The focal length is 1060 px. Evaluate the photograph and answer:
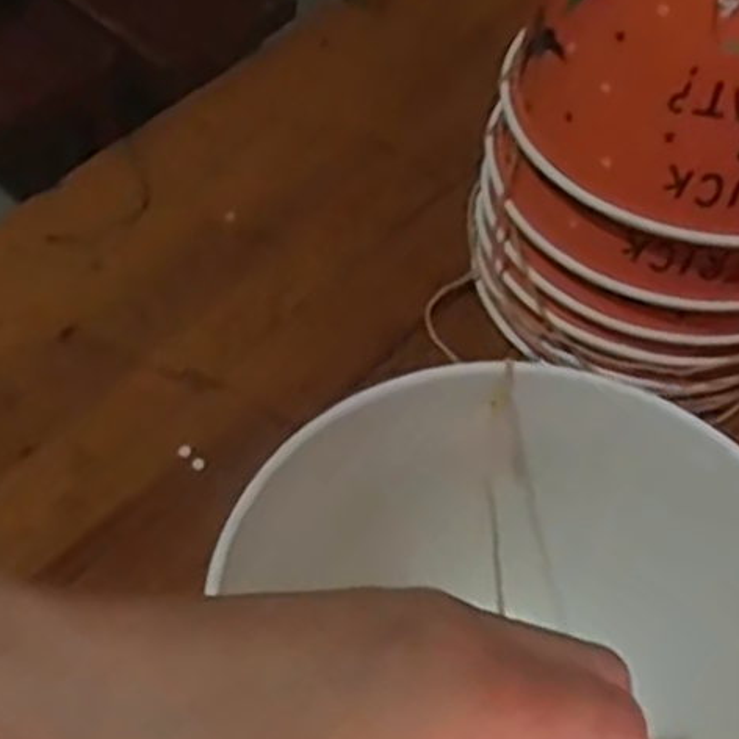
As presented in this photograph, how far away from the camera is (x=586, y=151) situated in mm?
408

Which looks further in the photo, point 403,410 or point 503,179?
point 503,179

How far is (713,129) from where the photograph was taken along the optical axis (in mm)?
375

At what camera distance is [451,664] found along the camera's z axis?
0.669 feet

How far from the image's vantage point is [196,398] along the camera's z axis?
0.467m

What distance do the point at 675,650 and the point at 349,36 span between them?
0.417m

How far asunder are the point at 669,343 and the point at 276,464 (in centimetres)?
22.1

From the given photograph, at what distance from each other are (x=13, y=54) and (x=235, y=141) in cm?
47.2

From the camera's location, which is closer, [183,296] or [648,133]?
[648,133]

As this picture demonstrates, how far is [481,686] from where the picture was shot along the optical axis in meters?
0.204

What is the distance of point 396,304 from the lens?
0.511 m

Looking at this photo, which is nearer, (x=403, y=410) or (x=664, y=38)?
(x=403, y=410)

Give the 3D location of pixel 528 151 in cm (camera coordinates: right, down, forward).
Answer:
(6.2, -8.6, 43.7)

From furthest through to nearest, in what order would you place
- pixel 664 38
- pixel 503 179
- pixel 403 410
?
pixel 503 179, pixel 664 38, pixel 403 410

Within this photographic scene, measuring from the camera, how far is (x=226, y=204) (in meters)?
0.537

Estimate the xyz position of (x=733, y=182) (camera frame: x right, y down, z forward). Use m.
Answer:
(0.126, -0.065, 0.388)

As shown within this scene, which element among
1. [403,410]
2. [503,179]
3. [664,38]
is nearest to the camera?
[403,410]

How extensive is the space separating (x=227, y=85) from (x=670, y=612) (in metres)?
0.386

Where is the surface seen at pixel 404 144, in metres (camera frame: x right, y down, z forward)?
(0.017, -0.119, 0.580)

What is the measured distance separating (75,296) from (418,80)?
0.237m

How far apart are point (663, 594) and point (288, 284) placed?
0.776ft

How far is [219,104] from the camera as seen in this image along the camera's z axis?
1.933 feet

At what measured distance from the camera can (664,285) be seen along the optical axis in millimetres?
431
